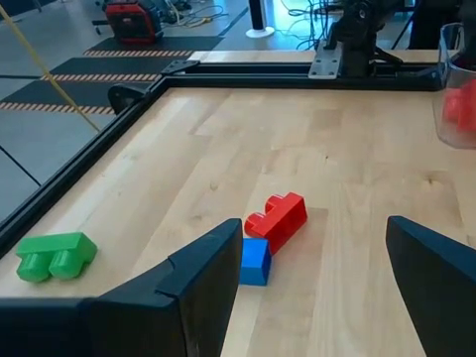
If the small blue single-stud block at (x=256, y=252) were moved halfway toward the green block at (x=56, y=254), would it then be right of the green block at (x=56, y=254) in the camera's view?
yes
Would cropping away the left half of the photo leave the green block at (x=56, y=254) in it?
no
